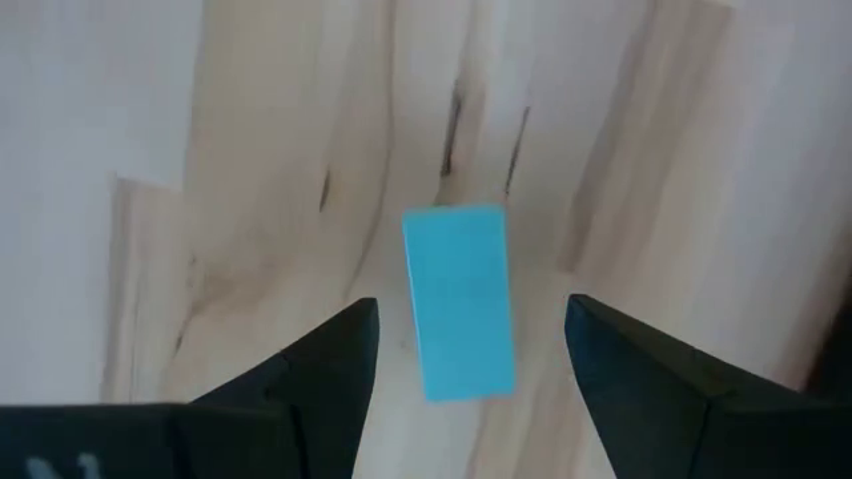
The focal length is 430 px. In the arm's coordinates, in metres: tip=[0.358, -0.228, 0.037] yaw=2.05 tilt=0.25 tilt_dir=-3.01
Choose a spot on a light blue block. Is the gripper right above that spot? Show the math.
Light blue block: at (461, 300)
Going straight down, the gripper lands at: (456, 290)
Error right in the picture ~ 0.000 m
Error up in the picture ~ -0.004 m
Picture right, in the arm's axes = (cos(yaw), sin(yaw)) = (cos(2.05), sin(2.05)) = (-0.461, 0.887)
Picture up, in the arm's axes = (-sin(yaw), cos(yaw)) = (-0.887, -0.461)
Move = error right * picture right + error up * picture up = 0.000 * (-0.461, 0.887) + (-0.004) * (-0.887, -0.461) = (0.004, 0.002) m
New position = tip + move = (0.358, -0.228) + (0.004, 0.002) = (0.362, -0.226) m
Distance to move = sqrt(0.004**2 + 0.002**2) = 0.004 m
Lined up (within 0.02 m)? 0.004 < 0.02, so yes
